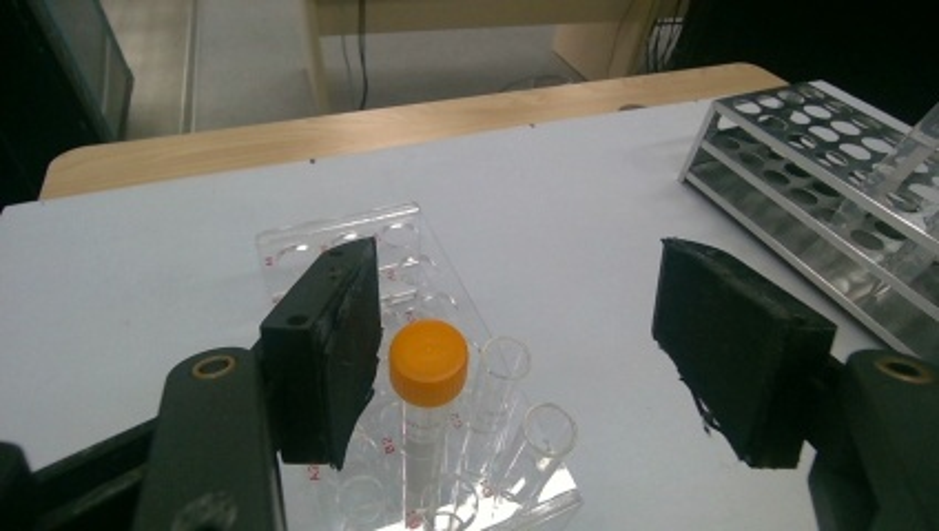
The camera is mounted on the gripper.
breadth of the orange cap: 19 millimetres
the orange cap range from camera: 123 millimetres
